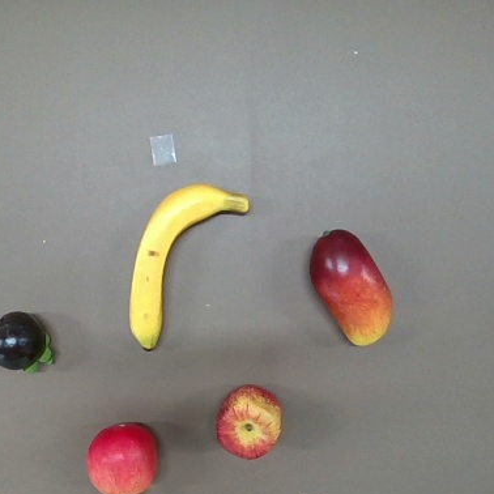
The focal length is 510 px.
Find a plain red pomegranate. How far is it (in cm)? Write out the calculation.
Position in the image: (122, 458)
Edge pixels: (86, 463), (157, 463)
Span in pixels = 157 - 86 = 71 px
Physical span ~ 7.5 cm
Distance = focal length * physical span / span in pixels = 510 * 7.5 / 71 = 53.9 cm
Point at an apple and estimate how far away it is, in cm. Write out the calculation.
Position in the image: (250, 411)
Edge pixels: (233, 454), (265, 389)
Span in pixels = sqrt((265 - 233)**2 + (454 - 389)**2) = 72 px
Physical span ~ 7.4 cm
Distance = focal length * physical span / span in pixels = 510 * 7.4 / 72 = 52.4 cm
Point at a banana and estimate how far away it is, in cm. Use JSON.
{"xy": [191, 203], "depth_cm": 50.6}
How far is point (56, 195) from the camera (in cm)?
54.6
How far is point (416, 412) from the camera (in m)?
0.557
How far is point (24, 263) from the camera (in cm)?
56.2
